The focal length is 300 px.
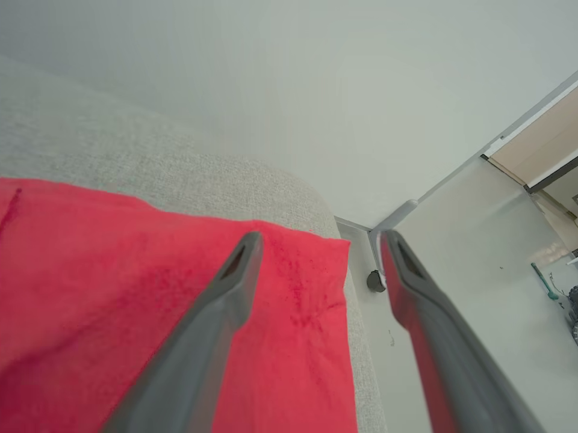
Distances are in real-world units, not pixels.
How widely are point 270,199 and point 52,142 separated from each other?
0.179 meters

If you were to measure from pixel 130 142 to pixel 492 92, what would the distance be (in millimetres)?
652

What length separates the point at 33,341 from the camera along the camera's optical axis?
3.55 inches

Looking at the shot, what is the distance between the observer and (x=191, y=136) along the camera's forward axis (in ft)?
1.002

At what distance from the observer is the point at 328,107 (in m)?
0.577

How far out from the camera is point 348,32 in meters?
0.475

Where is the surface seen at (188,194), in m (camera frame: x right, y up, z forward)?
(-0.082, 0.018, 0.250)

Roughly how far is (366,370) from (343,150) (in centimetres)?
50.2

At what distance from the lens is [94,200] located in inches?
5.07

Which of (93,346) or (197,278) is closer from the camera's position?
(93,346)

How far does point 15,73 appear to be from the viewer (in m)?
0.234

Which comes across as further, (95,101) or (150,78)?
(150,78)

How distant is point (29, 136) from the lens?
20.4 cm

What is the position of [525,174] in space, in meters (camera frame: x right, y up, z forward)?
(2.820, 0.499, 3.302)

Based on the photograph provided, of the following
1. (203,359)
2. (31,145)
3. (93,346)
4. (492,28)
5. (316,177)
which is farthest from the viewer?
(316,177)

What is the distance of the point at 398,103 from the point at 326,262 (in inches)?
20.31

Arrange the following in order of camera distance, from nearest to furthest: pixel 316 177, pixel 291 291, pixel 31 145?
pixel 291 291, pixel 31 145, pixel 316 177

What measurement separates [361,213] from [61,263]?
2.563 feet

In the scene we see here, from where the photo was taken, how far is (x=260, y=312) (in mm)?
142

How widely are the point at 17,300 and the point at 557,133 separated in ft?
13.715

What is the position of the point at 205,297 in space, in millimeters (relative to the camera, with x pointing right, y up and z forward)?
(-22, -22, 82)

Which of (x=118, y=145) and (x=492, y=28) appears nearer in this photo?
(x=118, y=145)

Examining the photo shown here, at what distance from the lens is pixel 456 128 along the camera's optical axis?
628 millimetres
